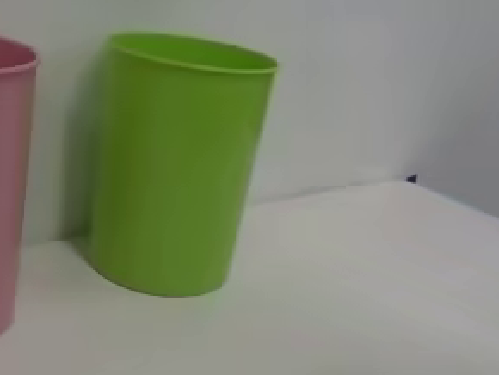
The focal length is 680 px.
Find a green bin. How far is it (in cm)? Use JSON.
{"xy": [179, 143], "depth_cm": 58.9}
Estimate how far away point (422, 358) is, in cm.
62.1
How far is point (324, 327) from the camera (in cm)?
64.9
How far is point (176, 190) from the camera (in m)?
0.609
